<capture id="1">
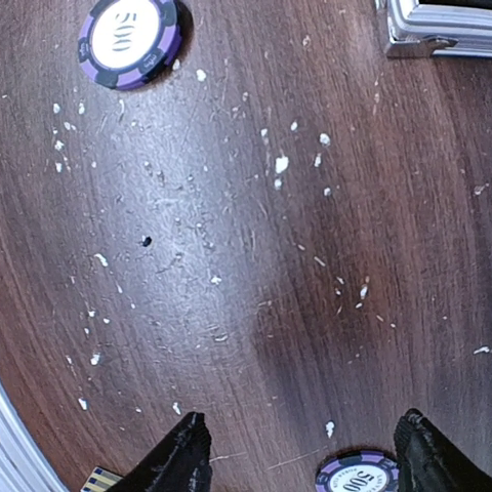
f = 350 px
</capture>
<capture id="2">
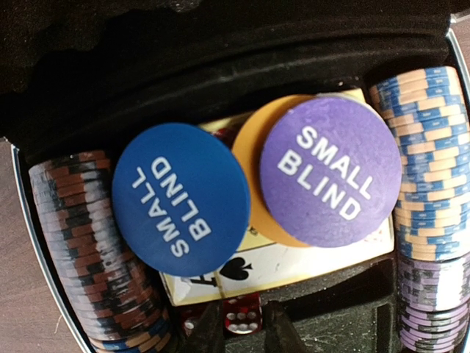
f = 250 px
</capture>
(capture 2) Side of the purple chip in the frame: right.
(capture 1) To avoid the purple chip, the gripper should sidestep right.
